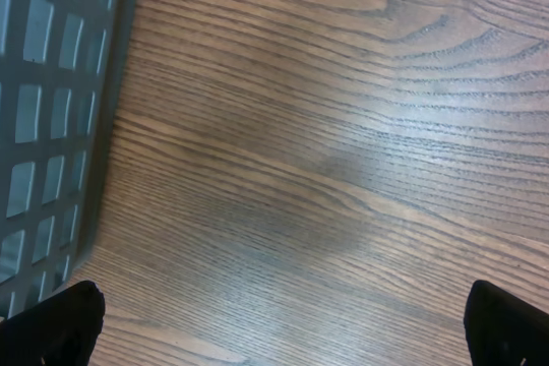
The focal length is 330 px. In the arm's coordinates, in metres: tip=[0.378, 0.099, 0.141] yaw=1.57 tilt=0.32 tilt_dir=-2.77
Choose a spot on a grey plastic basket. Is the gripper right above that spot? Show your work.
Grey plastic basket: at (12, 267)
Where the gripper would land: (301, 199)
Gap right in the picture: about -0.145 m
Gap up in the picture: about -0.022 m
Picture right, in the arm's axes = (cos(yaw), sin(yaw)) = (cos(1.57), sin(1.57)) = (0.001, 1.000)
Picture up, in the arm's axes = (-sin(yaw), cos(yaw)) = (-1.000, 0.001)
Move = gap right * picture right + gap up * picture up = -0.145 * (0.001, 1.000) + (-0.022) * (-1.000, 0.001) = (0.022, -0.145) m
New position = tip + move = (0.378, 0.099) + (0.022, -0.145) = (0.400, -0.046) m
Distance to move = sqrt(0.022^2 + (-0.145)^2) = 0.147 m
Lined up (within 0.02 m)? 0.147 >= 0.02, so no
